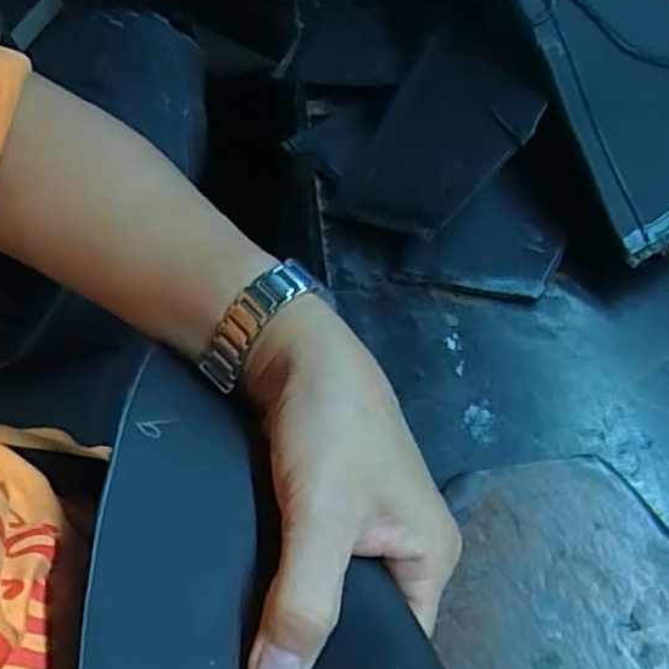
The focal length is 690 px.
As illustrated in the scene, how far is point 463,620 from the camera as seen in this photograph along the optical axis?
26.0 cm

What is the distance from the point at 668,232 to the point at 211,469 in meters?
0.26

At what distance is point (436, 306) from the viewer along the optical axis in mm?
361

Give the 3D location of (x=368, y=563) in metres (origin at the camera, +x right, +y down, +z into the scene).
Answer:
(0.011, 0.076, 0.230)

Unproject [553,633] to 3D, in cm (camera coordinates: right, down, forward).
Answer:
(8.1, 11.1, 25.7)

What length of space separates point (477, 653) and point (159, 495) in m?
0.13

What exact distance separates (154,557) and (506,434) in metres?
0.17

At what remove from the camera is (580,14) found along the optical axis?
347mm

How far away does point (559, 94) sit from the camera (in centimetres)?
34.8

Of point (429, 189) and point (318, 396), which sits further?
point (429, 189)

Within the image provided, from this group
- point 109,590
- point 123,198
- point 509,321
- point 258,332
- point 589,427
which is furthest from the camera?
point 509,321

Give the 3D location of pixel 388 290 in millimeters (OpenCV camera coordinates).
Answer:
(29, -23, 366)

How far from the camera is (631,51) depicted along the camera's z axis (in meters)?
0.35

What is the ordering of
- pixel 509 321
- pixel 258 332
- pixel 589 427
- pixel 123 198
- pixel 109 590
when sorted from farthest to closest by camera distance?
pixel 509 321, pixel 589 427, pixel 123 198, pixel 258 332, pixel 109 590

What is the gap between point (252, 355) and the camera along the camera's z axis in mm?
263

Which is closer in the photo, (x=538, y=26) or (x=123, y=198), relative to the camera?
(x=123, y=198)

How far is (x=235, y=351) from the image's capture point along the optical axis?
0.27 meters

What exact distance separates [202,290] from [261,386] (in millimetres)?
44

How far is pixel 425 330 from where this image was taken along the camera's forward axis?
352 millimetres

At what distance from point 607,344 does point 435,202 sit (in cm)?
11.3

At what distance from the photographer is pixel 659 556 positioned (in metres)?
0.27

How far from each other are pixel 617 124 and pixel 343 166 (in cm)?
15.3

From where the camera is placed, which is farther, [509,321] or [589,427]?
[509,321]
